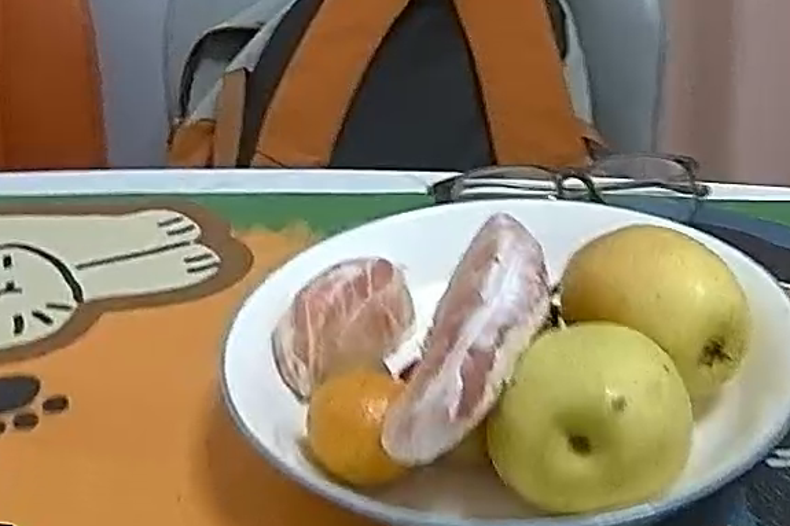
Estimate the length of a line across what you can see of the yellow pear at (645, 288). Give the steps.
Actual span ≈ 6.9 cm
Opposite edges: (581, 247), (746, 355)
Span in the image = √((746 − 581)² + (355 − 247)²) = 197 px
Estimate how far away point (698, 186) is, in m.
0.503
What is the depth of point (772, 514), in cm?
30.9
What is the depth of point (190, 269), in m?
0.498
